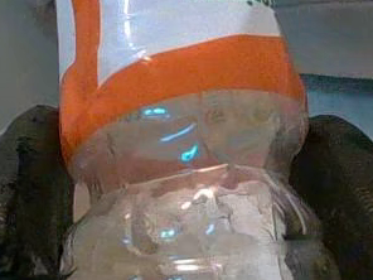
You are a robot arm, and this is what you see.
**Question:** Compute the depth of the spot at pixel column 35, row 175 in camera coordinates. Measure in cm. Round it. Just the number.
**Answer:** 8

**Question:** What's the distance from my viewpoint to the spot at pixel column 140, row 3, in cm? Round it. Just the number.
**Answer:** 8

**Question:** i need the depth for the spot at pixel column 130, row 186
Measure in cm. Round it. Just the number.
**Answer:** 7

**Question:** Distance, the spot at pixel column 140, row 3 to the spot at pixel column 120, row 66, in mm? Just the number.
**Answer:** 10

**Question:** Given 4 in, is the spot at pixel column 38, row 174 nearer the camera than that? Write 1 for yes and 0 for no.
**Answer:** 1

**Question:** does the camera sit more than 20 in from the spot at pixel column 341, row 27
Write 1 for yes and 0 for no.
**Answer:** 0

